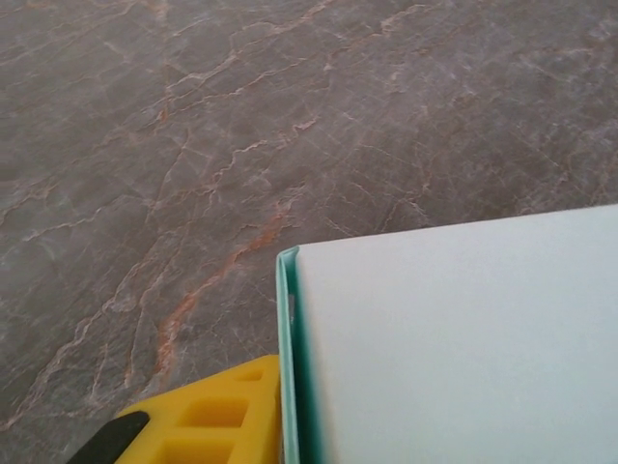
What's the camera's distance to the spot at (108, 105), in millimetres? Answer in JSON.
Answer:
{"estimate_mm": 201}
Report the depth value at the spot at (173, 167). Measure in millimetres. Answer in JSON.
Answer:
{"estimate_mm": 187}
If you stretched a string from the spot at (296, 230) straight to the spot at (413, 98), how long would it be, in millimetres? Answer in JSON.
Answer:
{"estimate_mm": 104}
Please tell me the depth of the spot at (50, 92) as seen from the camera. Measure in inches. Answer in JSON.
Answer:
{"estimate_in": 8}
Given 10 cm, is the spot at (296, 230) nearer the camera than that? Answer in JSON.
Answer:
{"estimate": false}
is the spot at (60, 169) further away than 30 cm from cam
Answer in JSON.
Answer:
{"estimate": false}
